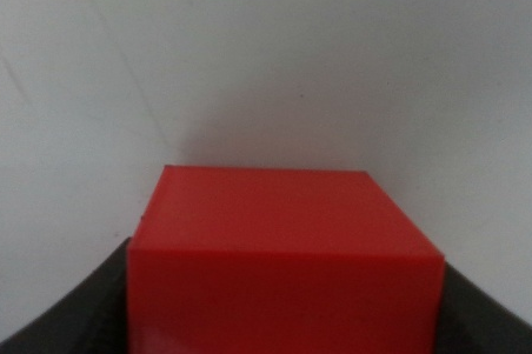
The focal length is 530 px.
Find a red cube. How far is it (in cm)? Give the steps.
Location: (285, 265)
Opposite edges: (128, 259), (443, 259)
Apparent size = 443 - 128 = 315 px
True size ~ 5.3 cm
Distance = focal length * true size / apparent size = 530 * 5.3 / 315 = 8.9 cm
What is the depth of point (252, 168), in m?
0.13
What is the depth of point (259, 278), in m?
0.09
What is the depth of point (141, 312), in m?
0.09
